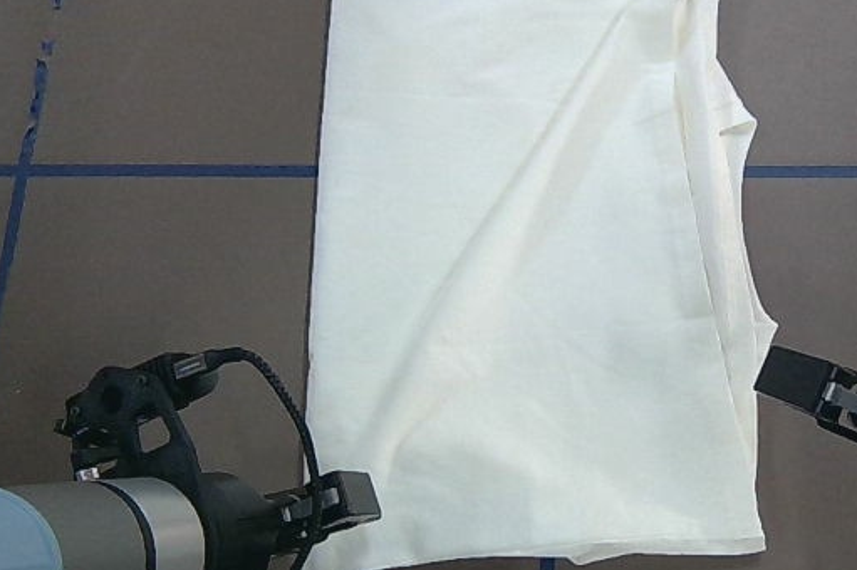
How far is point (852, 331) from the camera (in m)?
0.857
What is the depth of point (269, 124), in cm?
90.8
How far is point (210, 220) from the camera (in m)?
0.885
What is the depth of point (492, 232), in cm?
85.4
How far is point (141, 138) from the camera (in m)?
0.902
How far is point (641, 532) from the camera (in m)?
0.781
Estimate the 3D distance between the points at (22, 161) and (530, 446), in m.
0.452
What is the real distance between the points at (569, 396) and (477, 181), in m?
0.182
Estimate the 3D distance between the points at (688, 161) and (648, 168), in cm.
3.1
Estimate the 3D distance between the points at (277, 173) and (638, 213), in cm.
27.6
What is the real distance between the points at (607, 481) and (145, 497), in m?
0.326
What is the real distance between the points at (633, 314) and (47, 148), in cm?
46.6
